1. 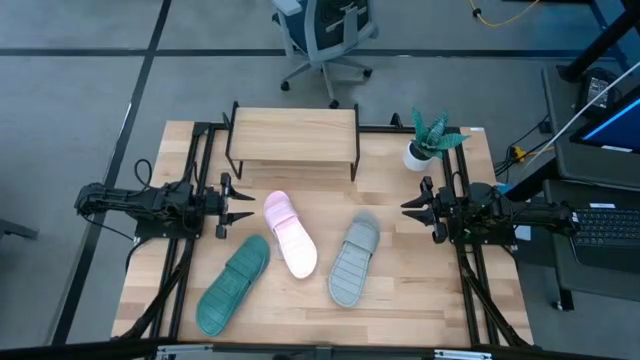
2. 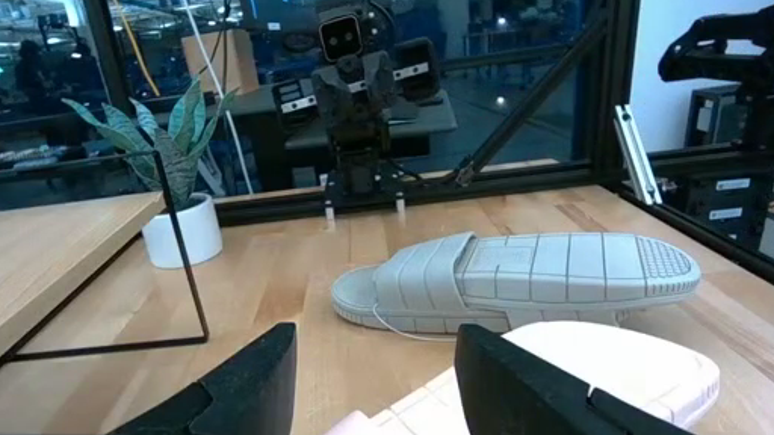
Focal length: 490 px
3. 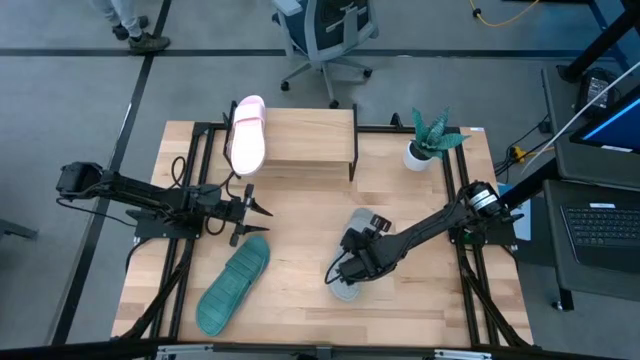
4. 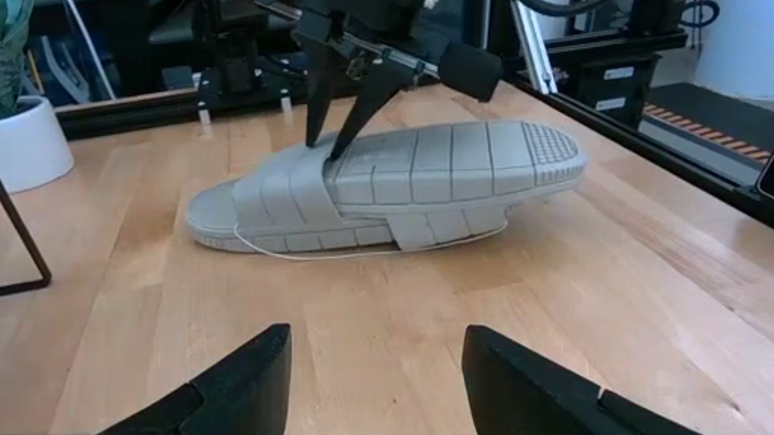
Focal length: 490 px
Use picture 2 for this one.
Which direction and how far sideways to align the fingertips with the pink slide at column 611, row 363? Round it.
5 in right.
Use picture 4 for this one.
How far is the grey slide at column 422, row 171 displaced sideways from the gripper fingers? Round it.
2 in right.
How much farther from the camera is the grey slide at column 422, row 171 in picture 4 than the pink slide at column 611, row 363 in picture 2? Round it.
2 in.
